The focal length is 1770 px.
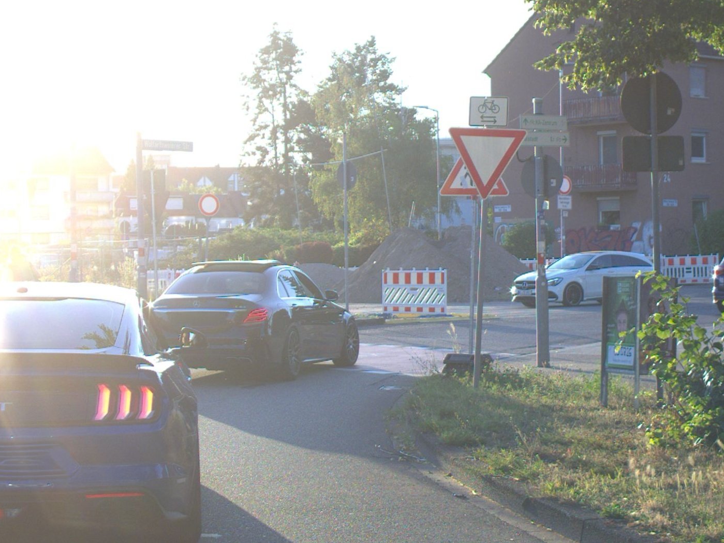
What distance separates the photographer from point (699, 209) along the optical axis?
243 ft

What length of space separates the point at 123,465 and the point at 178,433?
14.6 inches

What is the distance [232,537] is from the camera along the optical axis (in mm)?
9678

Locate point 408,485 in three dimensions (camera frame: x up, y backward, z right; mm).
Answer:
(-1438, -12032, 311)

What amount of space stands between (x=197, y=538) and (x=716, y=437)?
17.6 feet

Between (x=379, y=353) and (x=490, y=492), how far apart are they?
50.3 ft

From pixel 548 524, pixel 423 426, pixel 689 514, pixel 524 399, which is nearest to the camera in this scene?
pixel 689 514

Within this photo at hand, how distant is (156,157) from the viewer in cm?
3044

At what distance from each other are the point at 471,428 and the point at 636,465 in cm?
247

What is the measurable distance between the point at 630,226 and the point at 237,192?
3150cm

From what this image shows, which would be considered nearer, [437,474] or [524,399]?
[437,474]

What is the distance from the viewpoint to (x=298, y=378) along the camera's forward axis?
68.7ft

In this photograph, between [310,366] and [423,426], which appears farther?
[310,366]

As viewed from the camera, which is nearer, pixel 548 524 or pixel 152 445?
pixel 152 445

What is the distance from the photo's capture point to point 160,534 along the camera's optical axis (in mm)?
8183

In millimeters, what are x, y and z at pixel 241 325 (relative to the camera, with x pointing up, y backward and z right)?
(-617, -20335, -1377)

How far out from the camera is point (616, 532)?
917 cm

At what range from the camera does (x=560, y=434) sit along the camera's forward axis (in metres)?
14.1

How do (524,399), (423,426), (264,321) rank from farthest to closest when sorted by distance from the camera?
(264,321), (524,399), (423,426)

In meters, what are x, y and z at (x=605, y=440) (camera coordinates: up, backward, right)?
(-1.28, -13.53, 1.85)

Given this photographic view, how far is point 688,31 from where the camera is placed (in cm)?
1550

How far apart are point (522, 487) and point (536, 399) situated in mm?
6597

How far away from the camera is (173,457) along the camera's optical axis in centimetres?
822
